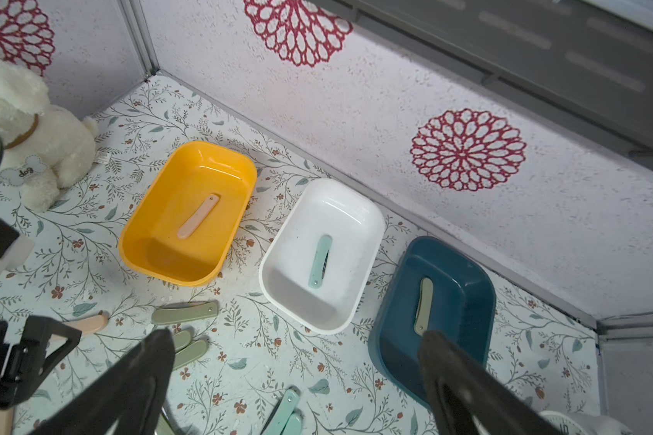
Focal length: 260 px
Check whether the dark blue box at (391,332) sits less than 60 cm away from the jaw tips. Answer in JSON.
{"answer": true}
Would the yellow box at (138,248) remain out ahead of the end effector after it moves 20 cm forward? Answer in JSON.
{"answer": true}
The yellow box at (138,248): left or right of the hand? Answer in JSON.
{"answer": "left"}
